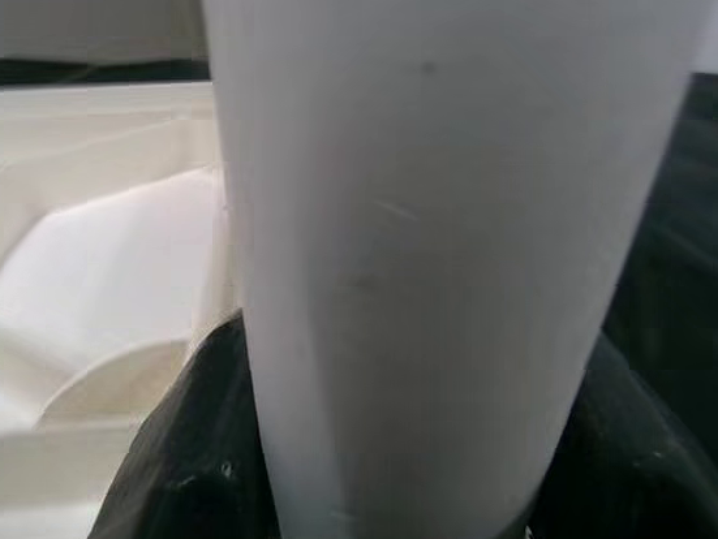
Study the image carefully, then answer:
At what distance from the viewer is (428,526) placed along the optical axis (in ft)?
0.187

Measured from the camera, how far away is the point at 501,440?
0.177 ft

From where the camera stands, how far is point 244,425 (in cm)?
5.8

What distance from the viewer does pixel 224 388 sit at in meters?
0.061

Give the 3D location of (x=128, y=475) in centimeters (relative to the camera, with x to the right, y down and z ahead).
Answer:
(-2.5, 2.2, 5.7)

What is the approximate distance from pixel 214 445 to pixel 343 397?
15mm

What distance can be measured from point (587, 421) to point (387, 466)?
0.022 meters

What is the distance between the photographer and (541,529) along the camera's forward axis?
0.063 meters

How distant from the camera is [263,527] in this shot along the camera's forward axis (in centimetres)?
6.2

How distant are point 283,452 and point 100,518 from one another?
0.067 ft

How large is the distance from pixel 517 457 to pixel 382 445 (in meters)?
0.014

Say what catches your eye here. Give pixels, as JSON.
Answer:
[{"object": "leg", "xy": [442, 212]}]

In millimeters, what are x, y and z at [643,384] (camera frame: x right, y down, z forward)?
(32, 13, 61)

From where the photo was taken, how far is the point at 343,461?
5.5 cm

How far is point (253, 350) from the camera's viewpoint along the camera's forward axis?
2.35 inches
